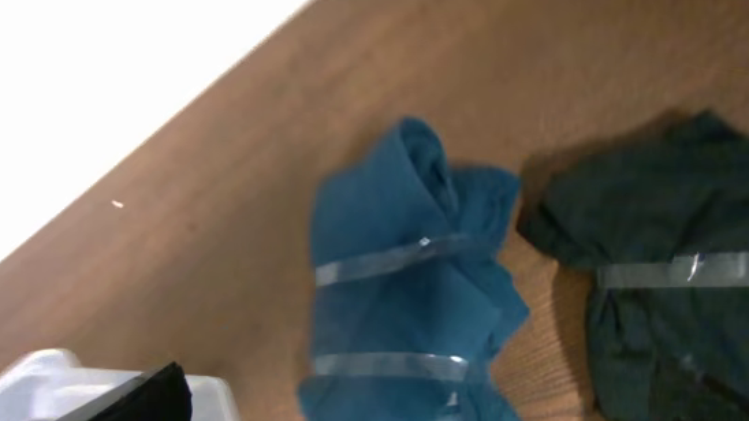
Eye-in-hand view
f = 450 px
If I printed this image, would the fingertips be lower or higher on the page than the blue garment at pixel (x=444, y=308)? Lower.
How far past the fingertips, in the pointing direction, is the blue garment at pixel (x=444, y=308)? 13.2 cm.
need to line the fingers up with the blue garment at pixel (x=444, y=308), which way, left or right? Right.
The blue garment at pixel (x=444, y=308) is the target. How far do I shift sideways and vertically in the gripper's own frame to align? 2.4 cm to the right, 7.3 cm down.
